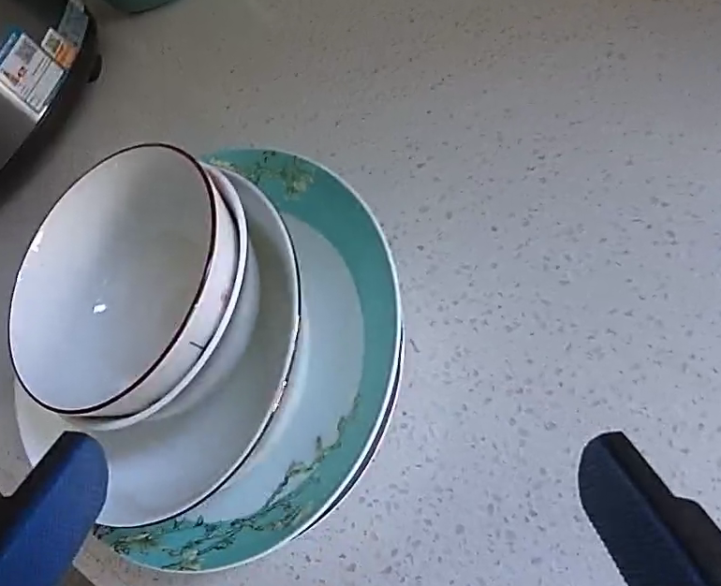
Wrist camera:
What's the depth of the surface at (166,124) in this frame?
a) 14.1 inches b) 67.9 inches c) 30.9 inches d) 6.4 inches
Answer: a
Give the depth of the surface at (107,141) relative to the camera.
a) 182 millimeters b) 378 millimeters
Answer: b
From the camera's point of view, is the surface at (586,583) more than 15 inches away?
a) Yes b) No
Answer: b
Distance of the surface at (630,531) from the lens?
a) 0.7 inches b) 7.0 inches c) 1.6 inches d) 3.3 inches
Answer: d
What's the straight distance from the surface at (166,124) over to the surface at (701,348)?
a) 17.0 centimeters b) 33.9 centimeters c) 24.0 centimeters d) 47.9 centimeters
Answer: b
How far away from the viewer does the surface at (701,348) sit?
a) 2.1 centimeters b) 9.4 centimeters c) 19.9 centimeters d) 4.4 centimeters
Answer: c
